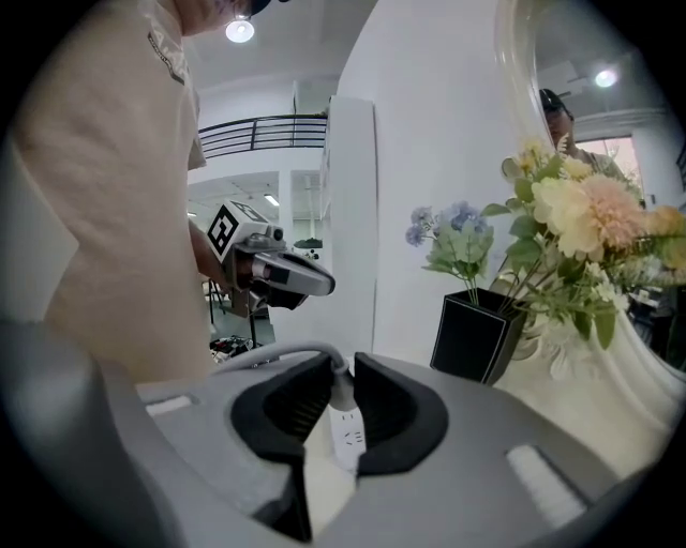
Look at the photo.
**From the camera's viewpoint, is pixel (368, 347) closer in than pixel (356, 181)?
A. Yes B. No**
B

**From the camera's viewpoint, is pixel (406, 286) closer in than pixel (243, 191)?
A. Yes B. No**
A

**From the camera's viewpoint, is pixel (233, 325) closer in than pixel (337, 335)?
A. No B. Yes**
A

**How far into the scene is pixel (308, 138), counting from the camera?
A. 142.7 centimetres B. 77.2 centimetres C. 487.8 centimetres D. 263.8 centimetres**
D

